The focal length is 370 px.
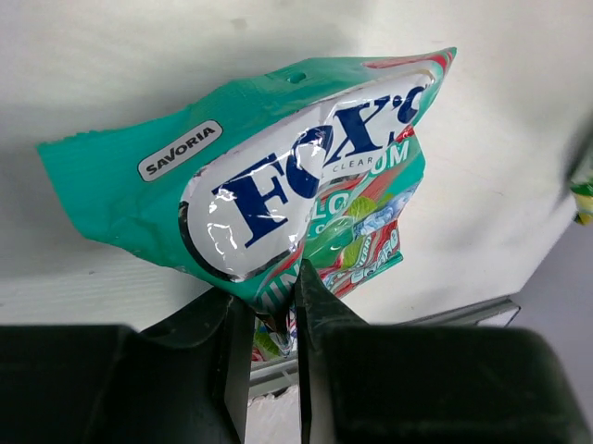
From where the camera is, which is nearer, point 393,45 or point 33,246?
point 33,246

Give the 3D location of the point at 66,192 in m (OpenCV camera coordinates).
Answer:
(-0.056, -0.008, 0.091)

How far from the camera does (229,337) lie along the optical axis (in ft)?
0.243

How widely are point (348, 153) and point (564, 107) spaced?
1.127ft

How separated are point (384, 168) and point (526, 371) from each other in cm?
11.3

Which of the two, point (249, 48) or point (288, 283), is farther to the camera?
point (249, 48)

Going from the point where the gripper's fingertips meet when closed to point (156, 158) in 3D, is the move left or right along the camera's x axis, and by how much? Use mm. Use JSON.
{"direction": "left", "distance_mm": 30}

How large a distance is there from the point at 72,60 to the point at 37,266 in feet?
0.245

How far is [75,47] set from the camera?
10.6cm

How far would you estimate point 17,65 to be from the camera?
0.329 ft

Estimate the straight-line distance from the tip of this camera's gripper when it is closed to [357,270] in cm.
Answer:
4.8

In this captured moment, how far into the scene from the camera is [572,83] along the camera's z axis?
12.68 inches

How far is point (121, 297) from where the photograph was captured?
0.528 feet

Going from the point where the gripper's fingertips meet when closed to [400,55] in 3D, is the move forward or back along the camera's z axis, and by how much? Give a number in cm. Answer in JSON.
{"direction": "forward", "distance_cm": 3.4}

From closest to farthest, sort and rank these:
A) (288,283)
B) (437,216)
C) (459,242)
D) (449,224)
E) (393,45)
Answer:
1. (288,283)
2. (393,45)
3. (437,216)
4. (449,224)
5. (459,242)

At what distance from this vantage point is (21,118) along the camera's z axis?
10.7 cm

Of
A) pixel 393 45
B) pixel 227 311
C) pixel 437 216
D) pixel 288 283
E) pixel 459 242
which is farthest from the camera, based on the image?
pixel 459 242

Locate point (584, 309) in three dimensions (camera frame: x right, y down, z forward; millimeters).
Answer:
(503, 143, 614)

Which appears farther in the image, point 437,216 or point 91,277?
point 437,216

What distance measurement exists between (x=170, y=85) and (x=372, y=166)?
7.7cm

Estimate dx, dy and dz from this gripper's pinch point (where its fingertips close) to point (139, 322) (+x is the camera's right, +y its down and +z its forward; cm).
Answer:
(-6.7, 3.0, 2.5)

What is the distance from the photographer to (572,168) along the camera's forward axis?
45.6 cm

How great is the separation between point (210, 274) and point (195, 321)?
1.7cm

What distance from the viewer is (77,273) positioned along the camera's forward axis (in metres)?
0.143

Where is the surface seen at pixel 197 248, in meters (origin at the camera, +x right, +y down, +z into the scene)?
(-0.023, 0.006, 0.093)

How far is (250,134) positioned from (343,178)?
0.138 ft

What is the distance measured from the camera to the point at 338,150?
0.365 ft
